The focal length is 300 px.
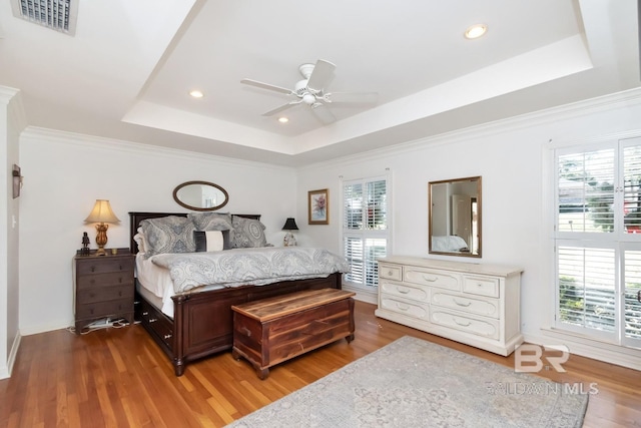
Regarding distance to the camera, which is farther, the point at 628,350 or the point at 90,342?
the point at 90,342

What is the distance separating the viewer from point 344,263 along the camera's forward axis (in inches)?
150

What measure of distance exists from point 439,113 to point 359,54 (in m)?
1.08

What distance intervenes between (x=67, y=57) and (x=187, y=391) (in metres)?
2.49

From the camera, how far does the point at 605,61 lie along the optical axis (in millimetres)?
2072

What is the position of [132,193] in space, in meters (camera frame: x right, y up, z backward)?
(-2.57, 0.27, -4.09)

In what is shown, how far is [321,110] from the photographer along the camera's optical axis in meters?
3.06

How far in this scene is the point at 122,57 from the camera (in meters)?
2.03

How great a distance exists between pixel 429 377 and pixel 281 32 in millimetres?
2868

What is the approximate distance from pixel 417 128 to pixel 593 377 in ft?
9.04

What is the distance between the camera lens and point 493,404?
204 centimetres

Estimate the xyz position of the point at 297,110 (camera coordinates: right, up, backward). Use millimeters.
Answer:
(-275, 1258, -3643)

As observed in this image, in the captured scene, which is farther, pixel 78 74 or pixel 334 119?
pixel 334 119

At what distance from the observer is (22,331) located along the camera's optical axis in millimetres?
3301

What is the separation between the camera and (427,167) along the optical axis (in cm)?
394

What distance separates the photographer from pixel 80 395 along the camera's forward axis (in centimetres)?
218

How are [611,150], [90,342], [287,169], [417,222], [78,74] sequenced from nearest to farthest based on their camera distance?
1. [78,74]
2. [611,150]
3. [90,342]
4. [417,222]
5. [287,169]

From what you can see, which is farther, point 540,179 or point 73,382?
point 540,179

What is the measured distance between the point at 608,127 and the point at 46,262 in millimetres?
5977

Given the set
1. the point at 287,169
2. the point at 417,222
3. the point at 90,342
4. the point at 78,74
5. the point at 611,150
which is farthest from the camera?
the point at 287,169

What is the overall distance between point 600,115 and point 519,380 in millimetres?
2420

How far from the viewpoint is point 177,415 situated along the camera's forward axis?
6.42 feet

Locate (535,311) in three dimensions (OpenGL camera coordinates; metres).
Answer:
(2.19, -0.99, -3.04)
